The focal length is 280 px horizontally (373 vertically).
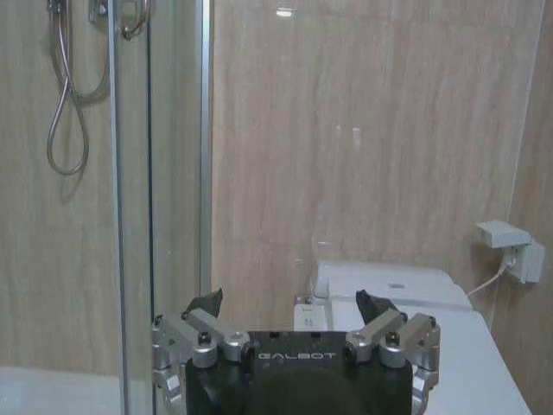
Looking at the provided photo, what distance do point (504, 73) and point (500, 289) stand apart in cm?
57.2

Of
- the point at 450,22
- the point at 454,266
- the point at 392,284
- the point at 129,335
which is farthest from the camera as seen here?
the point at 454,266

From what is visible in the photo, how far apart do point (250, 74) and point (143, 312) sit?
0.652 metres

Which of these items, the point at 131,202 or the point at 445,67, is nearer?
the point at 131,202

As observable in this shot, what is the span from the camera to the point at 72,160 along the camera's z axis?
100.6cm

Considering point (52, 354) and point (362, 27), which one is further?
point (52, 354)

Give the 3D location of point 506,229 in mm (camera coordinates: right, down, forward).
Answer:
(729, 42, 889)

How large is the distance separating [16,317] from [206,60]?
39.75 inches

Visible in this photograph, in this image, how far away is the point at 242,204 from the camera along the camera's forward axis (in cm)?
100.9

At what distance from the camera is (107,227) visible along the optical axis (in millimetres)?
1023

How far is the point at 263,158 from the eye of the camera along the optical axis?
3.250 ft

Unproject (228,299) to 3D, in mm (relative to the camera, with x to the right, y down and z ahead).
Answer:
(-187, 242, 1032)

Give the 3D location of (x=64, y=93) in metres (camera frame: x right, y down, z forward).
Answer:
(-0.759, -0.313, 0.984)

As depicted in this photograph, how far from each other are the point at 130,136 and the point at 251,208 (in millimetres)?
475

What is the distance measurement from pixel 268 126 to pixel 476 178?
2.437ft

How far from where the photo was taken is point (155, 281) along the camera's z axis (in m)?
0.671

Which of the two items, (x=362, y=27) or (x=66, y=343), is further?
(x=66, y=343)

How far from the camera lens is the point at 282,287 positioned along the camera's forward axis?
1030 millimetres

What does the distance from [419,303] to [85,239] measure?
1125mm

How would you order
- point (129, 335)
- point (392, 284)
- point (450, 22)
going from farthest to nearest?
point (450, 22) → point (392, 284) → point (129, 335)

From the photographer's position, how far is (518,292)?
94.6cm

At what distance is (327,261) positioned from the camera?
0.966m

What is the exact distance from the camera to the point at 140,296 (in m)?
0.636
